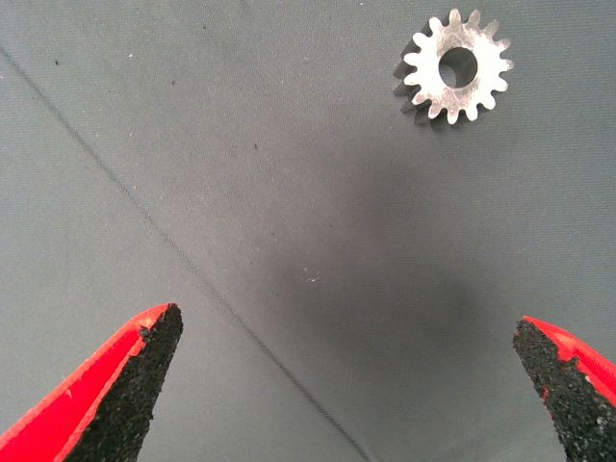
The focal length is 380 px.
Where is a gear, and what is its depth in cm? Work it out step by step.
Location: (449, 42)
Edge pixels: (414, 35), (493, 90)
Size in pixels = √((493 - 414)² + (90 - 35)²) = 96 px
Actual size ≈ 3.8 cm
Distance = focal length · actual size / size in pixels = 380 · 3.8 / 96 = 15.0 cm
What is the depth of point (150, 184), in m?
0.180
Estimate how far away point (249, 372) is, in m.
0.197
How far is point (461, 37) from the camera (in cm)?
14.0
